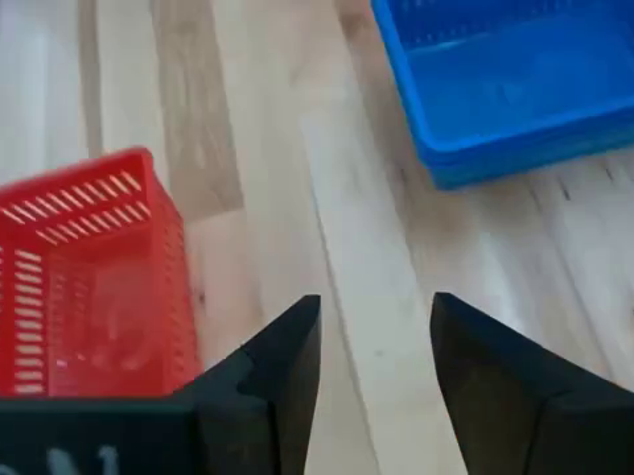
(1) side-to-side offset of the blue basket seen at [556, 73] from fingertips
Give it in centimeters.
Solution: right 12.6
(2) Along the viewing direction, how far away is the blue basket seen at [556, 73]? Give it in centimeters. Number only.
Solution: 26.3
(3) For the tool to point directly at the blue basket seen at [556, 73], does it move up or down in the camera picture?
Solution: up
